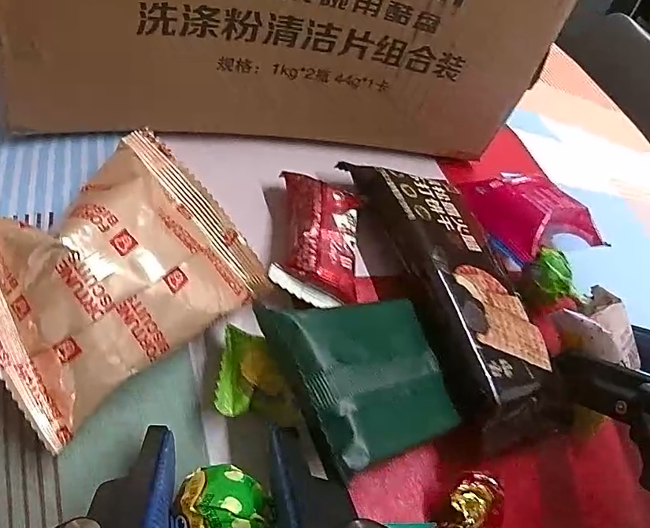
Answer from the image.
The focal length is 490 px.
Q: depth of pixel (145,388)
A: 126 millimetres
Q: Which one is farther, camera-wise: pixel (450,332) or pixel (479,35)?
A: pixel (479,35)
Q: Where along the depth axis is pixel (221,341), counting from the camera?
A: 143 millimetres
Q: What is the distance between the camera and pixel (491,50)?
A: 191 millimetres
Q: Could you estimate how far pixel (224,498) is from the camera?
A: 93 millimetres
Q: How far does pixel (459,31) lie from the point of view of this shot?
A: 180 millimetres
